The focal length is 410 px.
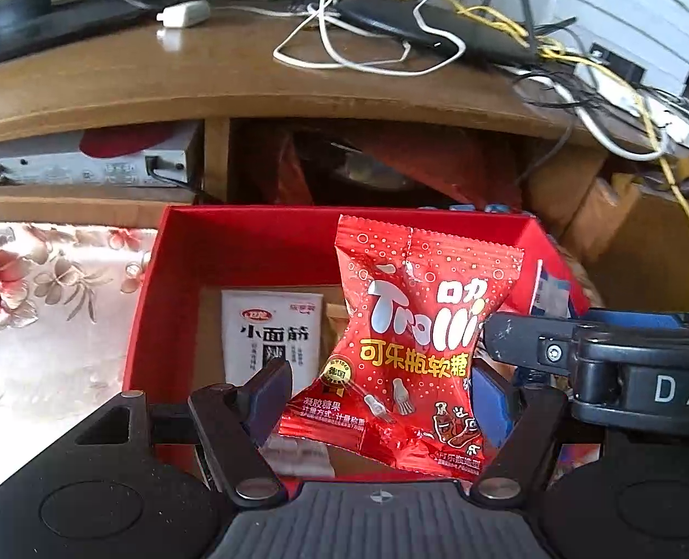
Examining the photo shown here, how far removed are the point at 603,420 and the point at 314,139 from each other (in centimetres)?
35.6

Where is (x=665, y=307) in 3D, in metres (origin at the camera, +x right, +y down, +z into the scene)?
(0.474, 0.044, 0.473)

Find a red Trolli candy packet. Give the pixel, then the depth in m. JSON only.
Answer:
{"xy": [413, 337], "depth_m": 0.141}

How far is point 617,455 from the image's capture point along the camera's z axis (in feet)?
0.196

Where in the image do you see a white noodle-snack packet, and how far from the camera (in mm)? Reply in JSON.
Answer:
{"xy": [271, 337], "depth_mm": 260}

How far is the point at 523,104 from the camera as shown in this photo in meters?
0.327

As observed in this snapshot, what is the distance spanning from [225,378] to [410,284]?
136 millimetres

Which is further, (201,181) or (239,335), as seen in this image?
(201,181)

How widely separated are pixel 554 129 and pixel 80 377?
42.7 cm

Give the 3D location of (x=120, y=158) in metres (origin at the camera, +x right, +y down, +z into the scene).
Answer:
(-0.189, -0.099, 0.296)

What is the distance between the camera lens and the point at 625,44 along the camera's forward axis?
0.530m

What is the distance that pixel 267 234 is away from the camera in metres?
0.281

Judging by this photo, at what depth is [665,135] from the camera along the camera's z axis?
362 mm

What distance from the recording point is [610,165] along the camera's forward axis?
16.37 inches

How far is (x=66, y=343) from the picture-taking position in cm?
24.2

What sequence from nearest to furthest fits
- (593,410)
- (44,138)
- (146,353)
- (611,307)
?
(593,410) → (146,353) → (44,138) → (611,307)

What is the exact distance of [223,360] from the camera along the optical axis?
23.9 cm

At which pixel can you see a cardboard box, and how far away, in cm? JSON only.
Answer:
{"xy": [656, 255], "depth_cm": 39.5}

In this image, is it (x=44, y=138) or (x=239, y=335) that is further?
(x=44, y=138)

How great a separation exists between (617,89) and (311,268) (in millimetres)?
510

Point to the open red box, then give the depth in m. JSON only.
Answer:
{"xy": [174, 288], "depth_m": 0.251}
